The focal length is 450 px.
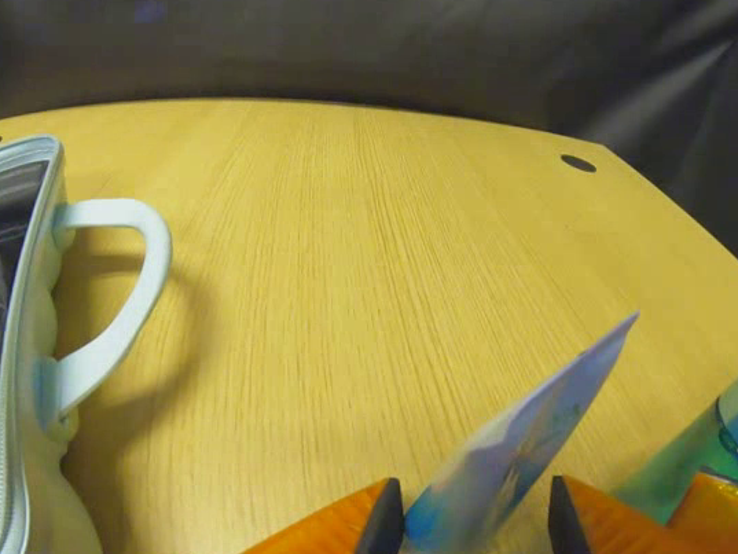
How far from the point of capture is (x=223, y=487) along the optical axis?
0.477 ft

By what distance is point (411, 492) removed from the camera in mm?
150

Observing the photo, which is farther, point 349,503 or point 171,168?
point 171,168

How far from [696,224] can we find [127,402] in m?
0.606

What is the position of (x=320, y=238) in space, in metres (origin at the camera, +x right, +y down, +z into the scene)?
(-0.033, -0.029, 0.291)

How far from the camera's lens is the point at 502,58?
1.808 ft

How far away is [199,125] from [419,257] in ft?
1.135

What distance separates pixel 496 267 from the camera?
0.935ft

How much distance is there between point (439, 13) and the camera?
0.498m

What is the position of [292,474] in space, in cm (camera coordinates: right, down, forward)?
(-3.4, 8.4, 15.3)

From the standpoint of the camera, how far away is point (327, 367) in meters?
0.200

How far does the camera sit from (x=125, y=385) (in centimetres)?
17.8

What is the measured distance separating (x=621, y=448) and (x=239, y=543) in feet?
0.572

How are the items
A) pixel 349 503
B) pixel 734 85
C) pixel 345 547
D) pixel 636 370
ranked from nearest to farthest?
pixel 345 547 → pixel 349 503 → pixel 636 370 → pixel 734 85

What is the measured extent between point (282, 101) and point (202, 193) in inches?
12.36

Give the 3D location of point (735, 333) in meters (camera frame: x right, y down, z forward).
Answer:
(0.283, 0.047, 0.253)

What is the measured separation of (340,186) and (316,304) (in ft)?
0.523

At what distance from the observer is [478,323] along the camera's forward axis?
23.5cm

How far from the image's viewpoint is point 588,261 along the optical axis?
12.17 inches

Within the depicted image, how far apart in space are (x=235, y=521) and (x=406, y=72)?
1.998 ft

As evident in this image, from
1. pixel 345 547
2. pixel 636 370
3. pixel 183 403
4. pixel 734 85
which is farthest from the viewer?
pixel 734 85

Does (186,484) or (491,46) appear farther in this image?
(491,46)
